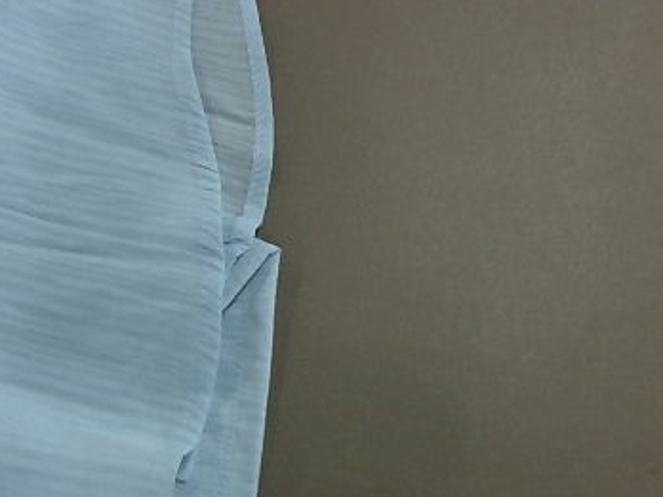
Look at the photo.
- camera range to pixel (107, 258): 35 centimetres
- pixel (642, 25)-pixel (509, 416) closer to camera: pixel (509, 416)
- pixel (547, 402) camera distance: 34 centimetres
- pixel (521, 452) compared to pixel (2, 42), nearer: pixel (521, 452)
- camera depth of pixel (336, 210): 37 centimetres
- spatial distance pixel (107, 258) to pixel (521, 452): 18 centimetres
